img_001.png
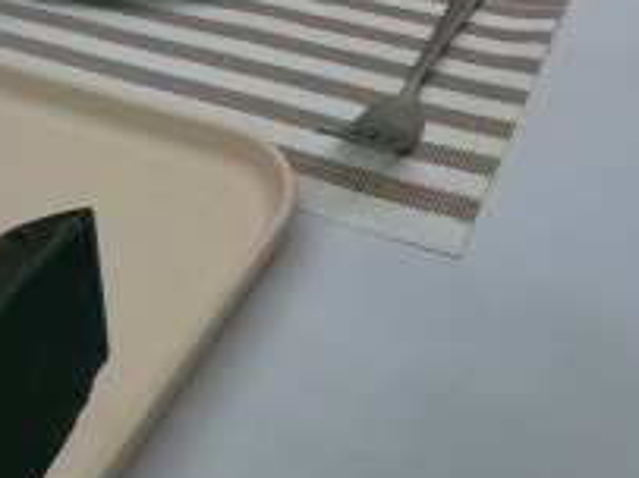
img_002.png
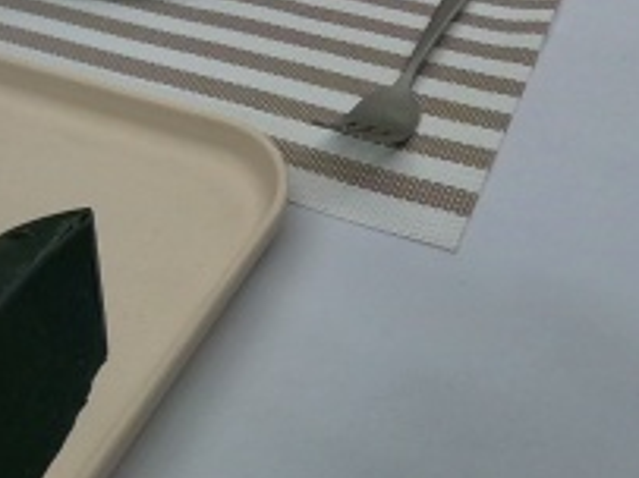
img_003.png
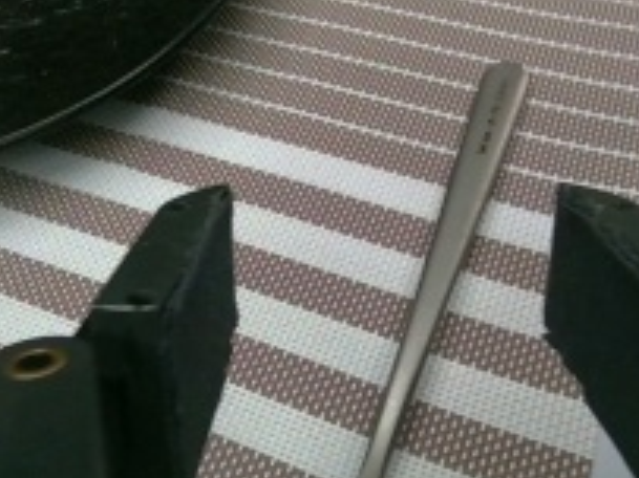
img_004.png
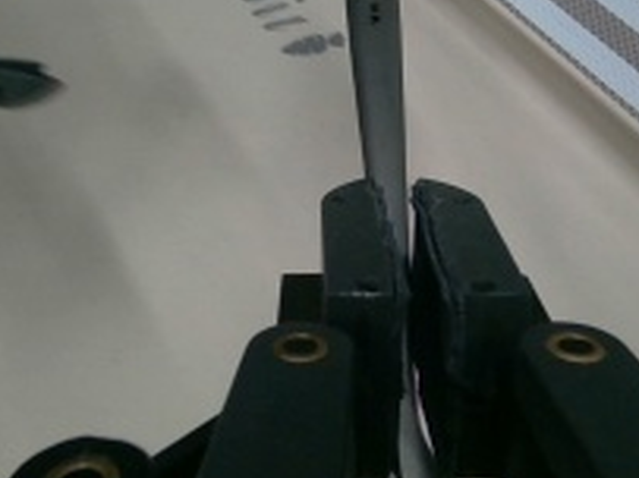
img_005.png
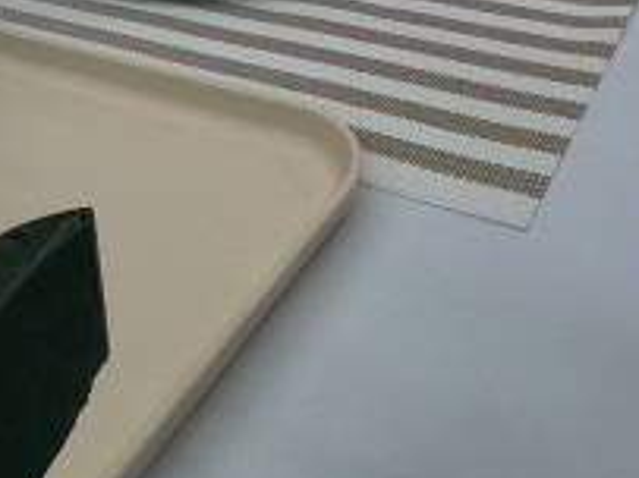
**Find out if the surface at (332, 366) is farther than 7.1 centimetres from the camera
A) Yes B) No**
A)

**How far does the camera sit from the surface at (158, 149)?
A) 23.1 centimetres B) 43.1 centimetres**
A)

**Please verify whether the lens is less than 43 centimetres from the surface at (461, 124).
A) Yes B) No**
A)

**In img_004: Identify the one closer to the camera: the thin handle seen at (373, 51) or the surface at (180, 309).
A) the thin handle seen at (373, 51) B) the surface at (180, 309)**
A)

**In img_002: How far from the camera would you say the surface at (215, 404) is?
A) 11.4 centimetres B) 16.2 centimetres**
B)

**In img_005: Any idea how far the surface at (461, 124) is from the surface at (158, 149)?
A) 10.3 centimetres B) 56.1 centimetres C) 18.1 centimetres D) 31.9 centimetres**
A)

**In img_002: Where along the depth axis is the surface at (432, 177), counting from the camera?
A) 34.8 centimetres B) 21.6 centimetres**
B)

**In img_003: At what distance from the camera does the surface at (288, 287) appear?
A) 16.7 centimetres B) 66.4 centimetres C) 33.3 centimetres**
A)

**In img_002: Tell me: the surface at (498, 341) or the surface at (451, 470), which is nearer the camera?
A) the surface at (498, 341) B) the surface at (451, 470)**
B)

